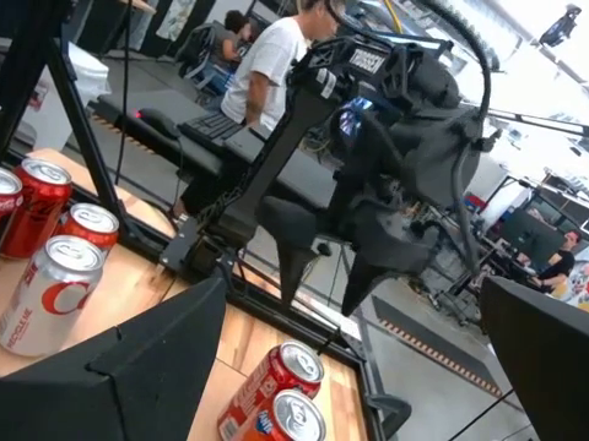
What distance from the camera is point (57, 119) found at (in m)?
2.236

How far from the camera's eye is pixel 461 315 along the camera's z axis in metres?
4.461

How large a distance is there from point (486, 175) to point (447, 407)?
3.291m

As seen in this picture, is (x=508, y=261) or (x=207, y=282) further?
(x=508, y=261)

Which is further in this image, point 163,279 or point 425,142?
point 163,279

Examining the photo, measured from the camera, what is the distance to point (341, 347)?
2.588 ft

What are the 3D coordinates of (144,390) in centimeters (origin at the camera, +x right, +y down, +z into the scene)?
(-2.6, 2.9, 6.9)

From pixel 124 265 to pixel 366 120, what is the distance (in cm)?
46.1

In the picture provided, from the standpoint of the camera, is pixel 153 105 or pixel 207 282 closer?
pixel 207 282

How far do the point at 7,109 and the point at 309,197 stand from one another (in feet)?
2.257

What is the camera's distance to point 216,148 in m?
1.165

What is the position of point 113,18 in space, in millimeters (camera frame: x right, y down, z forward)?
(-1595, -1786, 3600)

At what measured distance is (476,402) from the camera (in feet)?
9.674

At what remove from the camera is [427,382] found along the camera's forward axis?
277.9cm

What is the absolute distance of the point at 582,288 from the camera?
4.483 metres

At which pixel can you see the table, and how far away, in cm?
(252, 333), 68.7 cm

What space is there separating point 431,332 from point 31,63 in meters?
3.738

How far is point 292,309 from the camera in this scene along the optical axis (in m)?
0.793
